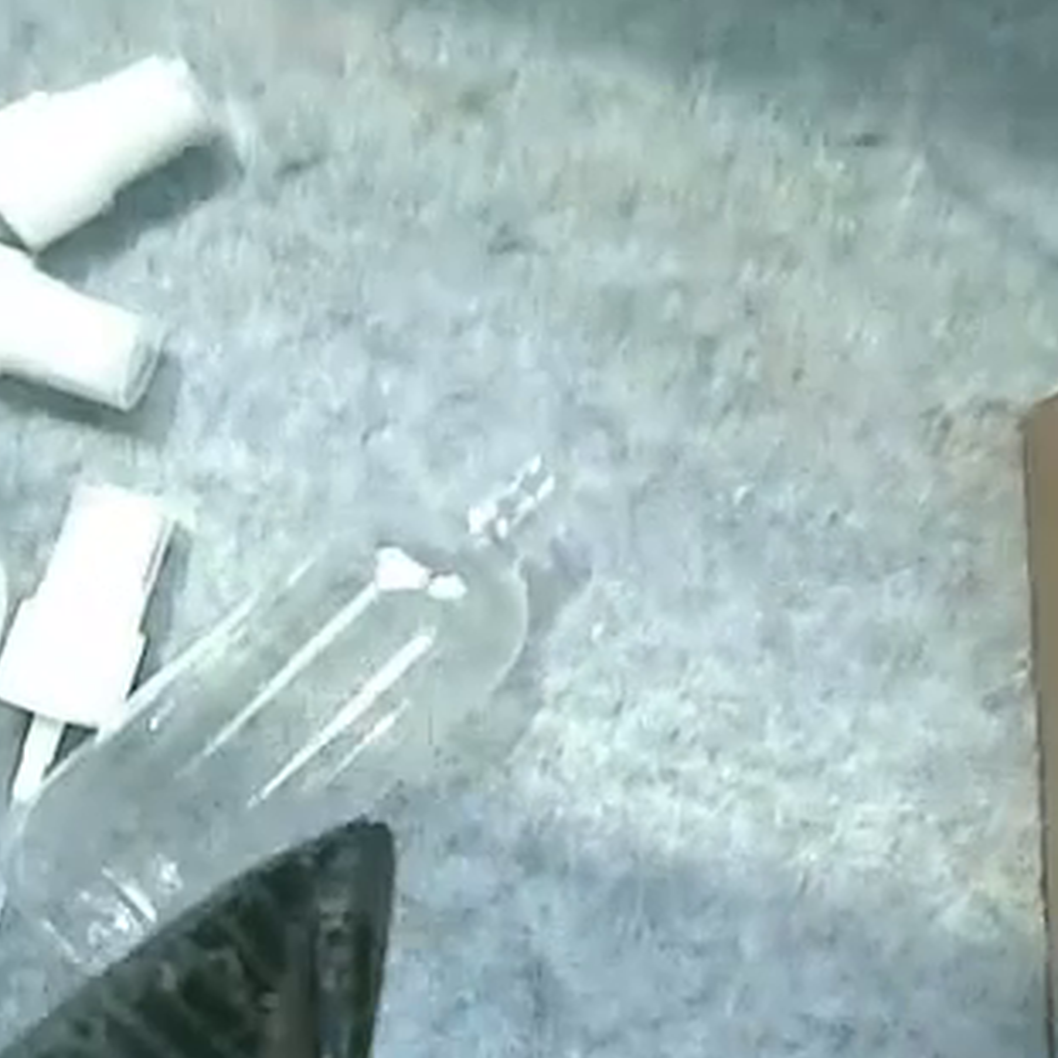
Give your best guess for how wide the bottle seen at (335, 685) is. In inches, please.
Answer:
1.7
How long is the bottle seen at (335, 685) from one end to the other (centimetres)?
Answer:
11.0
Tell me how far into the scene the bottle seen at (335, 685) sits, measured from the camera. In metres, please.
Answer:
0.281
